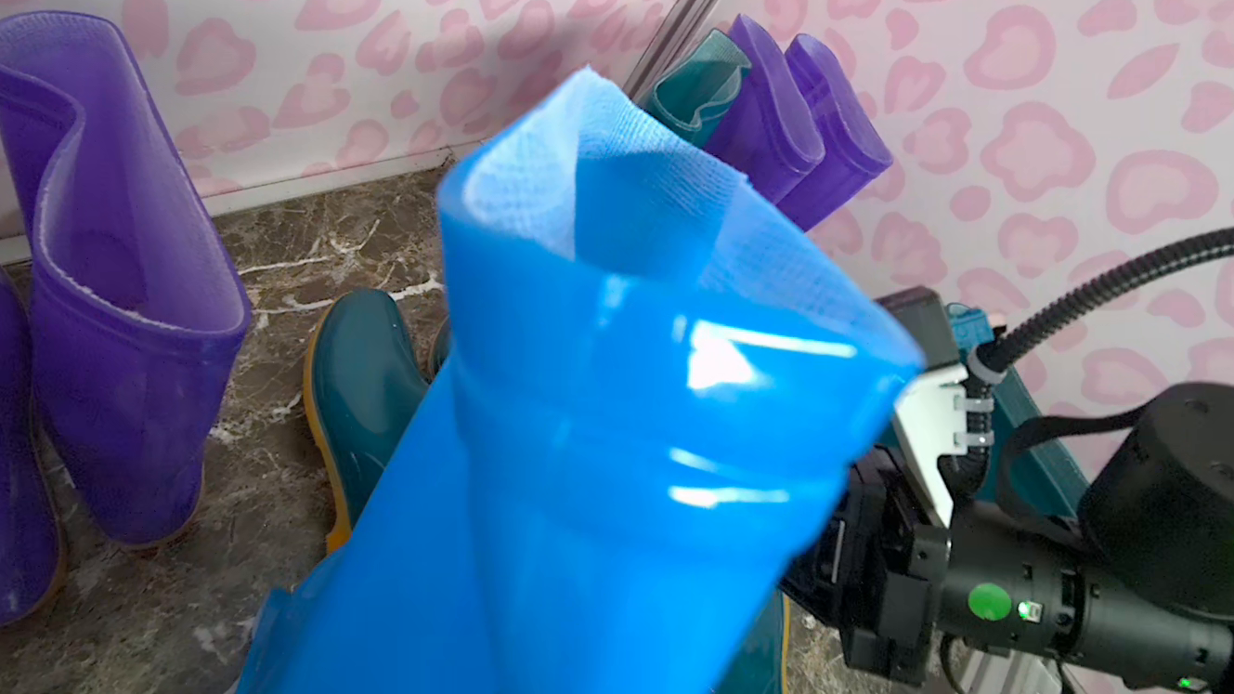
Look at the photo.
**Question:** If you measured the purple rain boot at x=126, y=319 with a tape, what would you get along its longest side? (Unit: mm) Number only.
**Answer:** 279

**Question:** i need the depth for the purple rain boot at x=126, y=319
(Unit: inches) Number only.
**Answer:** 7.9

